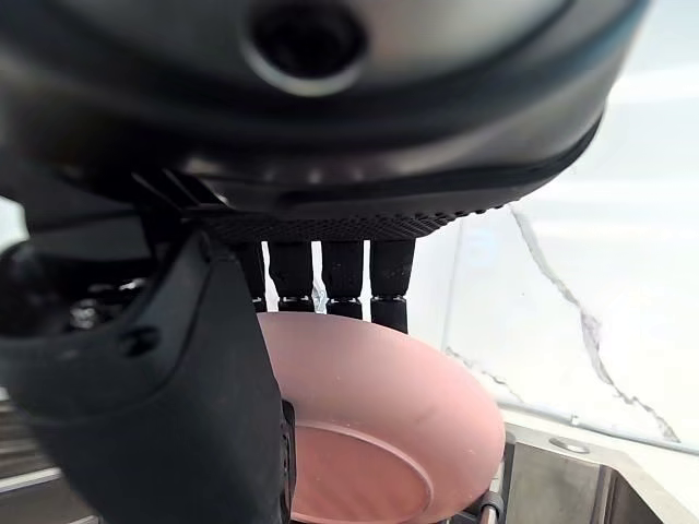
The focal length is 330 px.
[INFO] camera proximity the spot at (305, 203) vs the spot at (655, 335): the spot at (305, 203)
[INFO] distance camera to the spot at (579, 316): 397 millimetres
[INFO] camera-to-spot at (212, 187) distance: 55 millimetres
